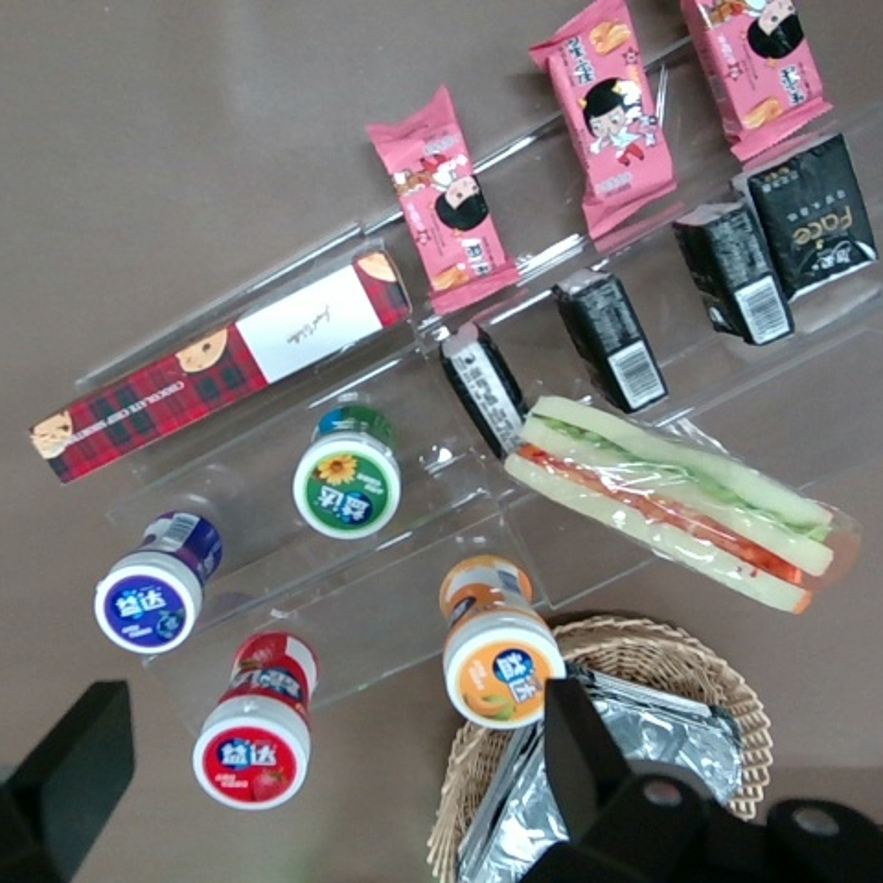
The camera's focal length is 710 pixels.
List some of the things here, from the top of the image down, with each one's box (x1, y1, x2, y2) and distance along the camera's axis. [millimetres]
pink snack packet: [530, 0, 675, 239], 399 mm
pink snack packet: [681, 0, 831, 162], 398 mm
pink snack packet: [368, 86, 519, 316], 414 mm
small black box: [734, 134, 877, 300], 369 mm
small black box: [673, 202, 793, 346], 352 mm
red plaid cookie box: [29, 250, 410, 482], 395 mm
small black box: [554, 270, 668, 414], 363 mm
small black box: [440, 322, 526, 458], 370 mm
wrapped sandwich: [506, 396, 859, 613], 304 mm
white plastic lid: [292, 432, 401, 539], 364 mm
white plastic lid: [94, 552, 202, 655], 383 mm
white plastic lid: [443, 611, 565, 730], 321 mm
wicker basket: [427, 616, 773, 883], 567 mm
silver foil packet: [458, 662, 743, 883], 558 mm
white plastic lid: [193, 695, 311, 811], 336 mm

